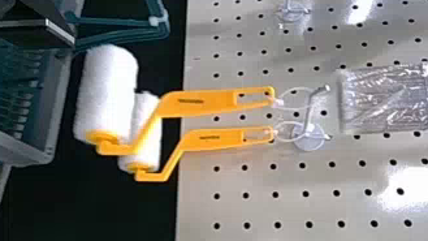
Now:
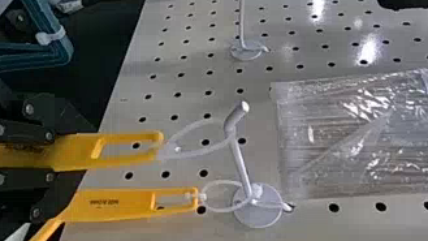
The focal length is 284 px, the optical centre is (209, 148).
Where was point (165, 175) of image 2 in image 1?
[242, 117]
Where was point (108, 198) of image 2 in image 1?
[212, 135]
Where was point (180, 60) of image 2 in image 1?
[235, 21]
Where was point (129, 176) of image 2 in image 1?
[216, 119]
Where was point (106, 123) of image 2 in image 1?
[187, 79]
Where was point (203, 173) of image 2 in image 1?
[269, 116]
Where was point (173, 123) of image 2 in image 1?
[241, 78]
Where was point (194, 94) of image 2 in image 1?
[253, 53]
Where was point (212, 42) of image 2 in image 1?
[260, 2]
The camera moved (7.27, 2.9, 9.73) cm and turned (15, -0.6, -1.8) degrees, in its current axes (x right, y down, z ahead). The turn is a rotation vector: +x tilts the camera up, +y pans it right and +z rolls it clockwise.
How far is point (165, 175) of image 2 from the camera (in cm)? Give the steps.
In image 1: (242, 117)
Lens distortion: small
Corrected for the turn = (242, 117) rotated by (-15, 0.6, 1.8) degrees = (245, 193)
Parallax in x = 245 - 165 = 80 px
Pixels from centre = 245 - 209 = 36 px
Depth = (focal length * move right - pixels from centre * move ahead) / parallax = (284 * 7.27 - 36 * 9.73) / 80 = (2064.68 - 350.28) / 80 = 1714.4 / 80 = 21.4 cm
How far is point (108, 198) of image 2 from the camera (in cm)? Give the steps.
In image 1: (212, 135)
Lens distortion: small
Corrected for the turn = (212, 135) rotated by (-15, 0.6, 1.8) degrees = (214, 210)
Parallax in x = 214 - 108 = 106 px
Pixels from centre = 214 - 209 = 5 px
Depth = (focal length * move right - pixels from centre * move ahead) / parallax = (284 * 7.27 - 5 * 9.73) / 106 = (2064.68 - 48.65) / 106 = 2016.03 / 106 = 19.0 cm
